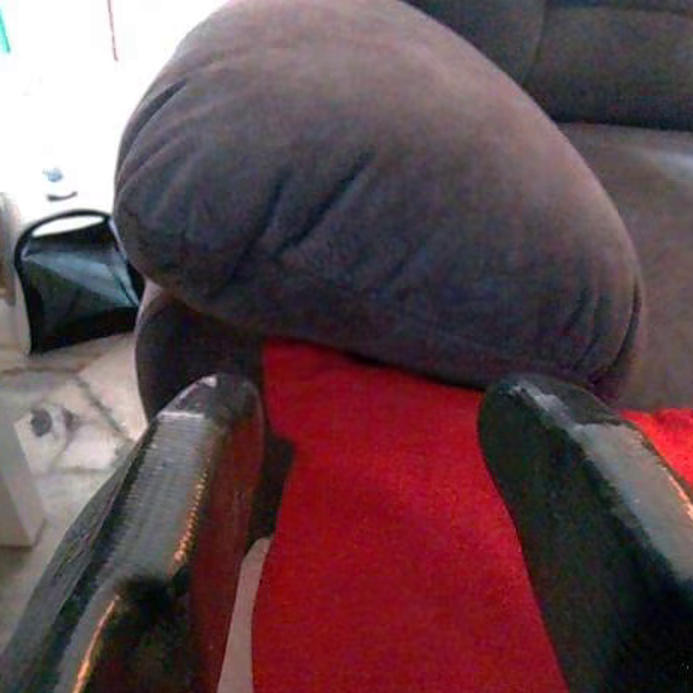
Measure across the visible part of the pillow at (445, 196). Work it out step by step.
Actual span ≈ 22.3 cm
Edge pixels: (133, 116), (630, 244)
Span in the image = √((630 - 133)² + (244 - 116)²) = 513 px
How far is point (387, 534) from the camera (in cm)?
23.4
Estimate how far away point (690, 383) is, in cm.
34.9
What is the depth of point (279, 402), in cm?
26.8
